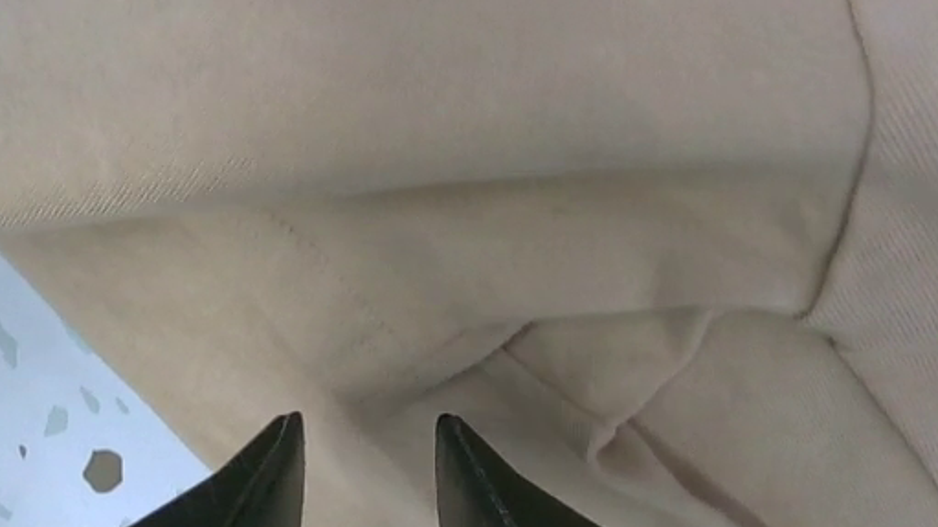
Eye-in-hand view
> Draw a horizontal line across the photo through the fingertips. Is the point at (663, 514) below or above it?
In the photo, the point at (663, 514) is below the fingertips.
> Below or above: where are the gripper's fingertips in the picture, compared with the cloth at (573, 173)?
The gripper's fingertips appear below the cloth at (573, 173) in the picture.
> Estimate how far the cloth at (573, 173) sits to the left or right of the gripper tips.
For the cloth at (573, 173): 34 mm right.
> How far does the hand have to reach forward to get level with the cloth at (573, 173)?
Around 15 mm forward.
